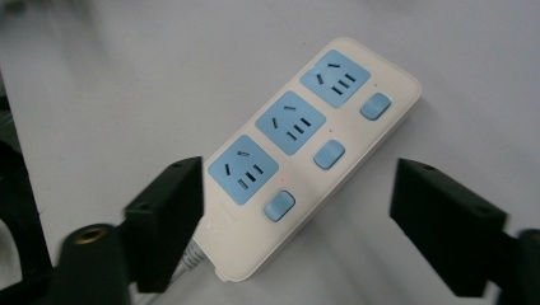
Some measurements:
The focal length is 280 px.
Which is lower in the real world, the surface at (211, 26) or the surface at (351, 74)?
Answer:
surface at (211, 26)
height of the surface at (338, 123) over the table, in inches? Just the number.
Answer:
1.1
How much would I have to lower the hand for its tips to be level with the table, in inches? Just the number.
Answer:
3.2
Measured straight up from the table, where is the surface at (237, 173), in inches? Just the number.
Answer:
1.2
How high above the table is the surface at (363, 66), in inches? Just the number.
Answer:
1.1
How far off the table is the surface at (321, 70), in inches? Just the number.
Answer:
1.1
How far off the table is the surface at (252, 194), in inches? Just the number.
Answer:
1.2
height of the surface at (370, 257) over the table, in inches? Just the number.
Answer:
0.0
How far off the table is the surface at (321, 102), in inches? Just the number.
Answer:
1.1
